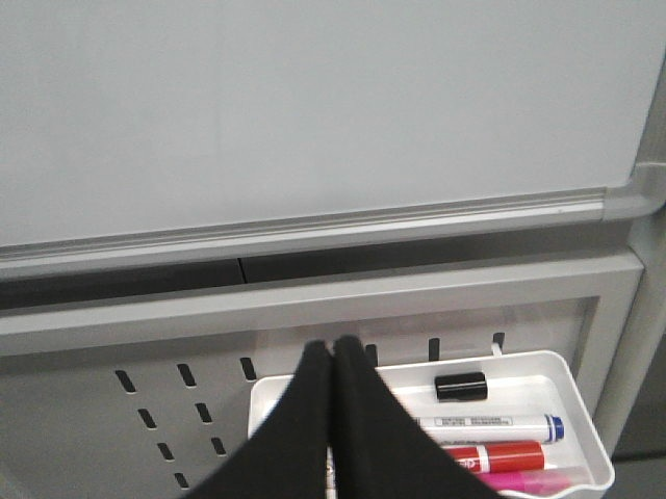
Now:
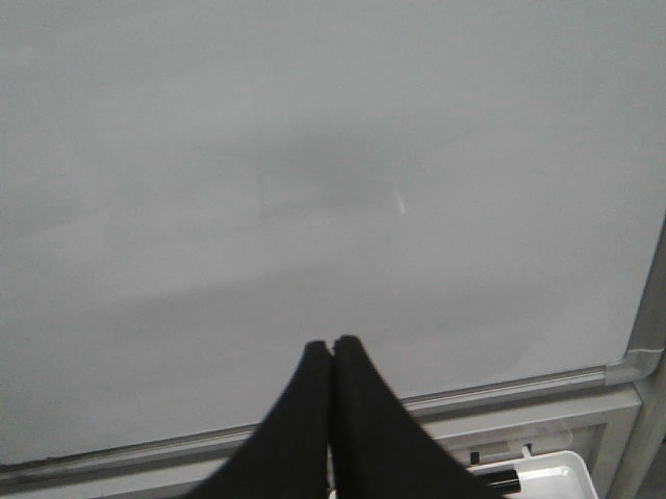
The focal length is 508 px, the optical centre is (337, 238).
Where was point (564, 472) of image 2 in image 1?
[541, 381]
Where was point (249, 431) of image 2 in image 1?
[148, 245]
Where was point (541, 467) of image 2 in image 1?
[514, 374]
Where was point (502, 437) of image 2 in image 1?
[469, 303]
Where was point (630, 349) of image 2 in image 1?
[638, 162]
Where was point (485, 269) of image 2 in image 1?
out of view
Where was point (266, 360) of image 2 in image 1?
[170, 112]
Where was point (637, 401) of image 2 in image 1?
[637, 264]
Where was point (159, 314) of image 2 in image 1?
out of view
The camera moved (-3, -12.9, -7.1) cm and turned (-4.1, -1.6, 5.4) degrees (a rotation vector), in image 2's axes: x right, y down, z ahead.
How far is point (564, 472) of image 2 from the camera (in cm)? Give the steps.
In image 1: (541, 381)
Lens distortion: small
Corrected for the turn = (541, 381) rotated by (4.1, 1.6, -5.4) degrees = (565, 324)
Disparity in y = 324 - 472 = -148 px
Pixels from centre = 324 - 238 = 86 px
Depth = (focal length * move down - pixels from centre * move ahead) / disparity = (508 * (-12.9) - 86 * (-7.1)) / (-148) = (-6553.2 - (-610.6)) / (-148) = -5942.6 / (-148) = 40.2 cm
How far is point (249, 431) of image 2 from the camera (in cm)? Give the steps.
In image 1: (148, 245)
Lens distortion: small
Corrected for the turn = (148, 245) rotated by (4.1, 1.6, -5.4) degrees = (164, 226)
Disparity in y = 226 - 431 = -205 px
Pixels from centre = 226 - 238 = -12 px
Depth = (focal length * move down - pixels from centre * move ahead) / disparity = (508 * (-12.9) - (-12) * (-7.1)) / (-205) = (-6553.2 - 85.2) / (-205) = -6638.4 / (-205) = 32.4 cm
